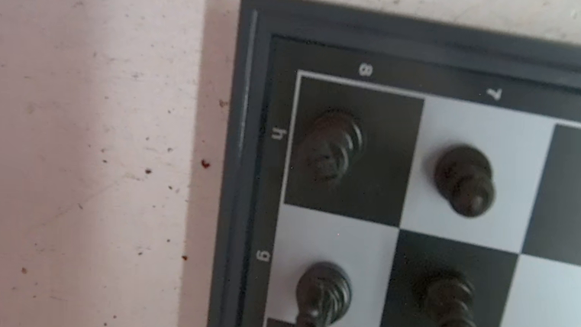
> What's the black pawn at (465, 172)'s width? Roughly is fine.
1 centimetre
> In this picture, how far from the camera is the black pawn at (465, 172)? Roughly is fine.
11 centimetres
